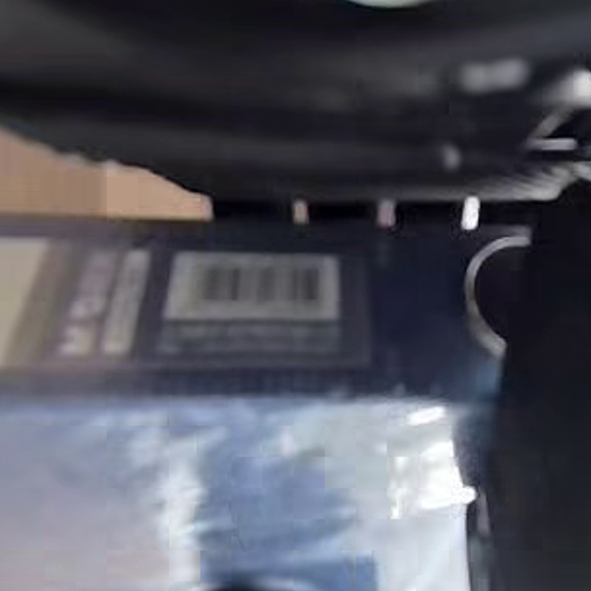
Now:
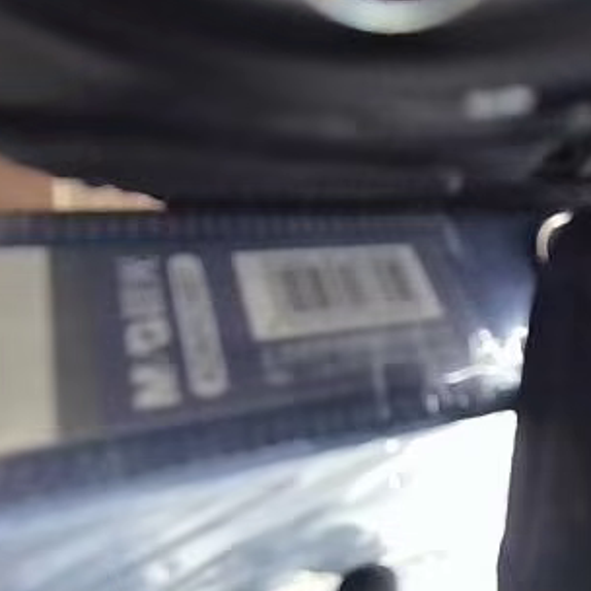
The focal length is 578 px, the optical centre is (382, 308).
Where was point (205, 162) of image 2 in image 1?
on the gripper
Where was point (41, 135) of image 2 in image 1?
on the gripper
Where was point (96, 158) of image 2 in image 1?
on the gripper
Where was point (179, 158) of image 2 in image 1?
on the gripper
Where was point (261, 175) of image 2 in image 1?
on the gripper
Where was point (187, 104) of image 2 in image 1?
on the gripper
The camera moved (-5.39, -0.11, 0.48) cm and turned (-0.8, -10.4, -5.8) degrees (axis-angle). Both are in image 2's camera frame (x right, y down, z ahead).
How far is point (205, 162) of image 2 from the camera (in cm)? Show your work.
Same point in image 1: it moves with the camera, so can't triangulate
Depth ≈ 6.3 cm
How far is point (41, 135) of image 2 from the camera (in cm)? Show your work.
Same point in image 1: it moves with the camera, so can't triangulate
Depth ≈ 6.0 cm
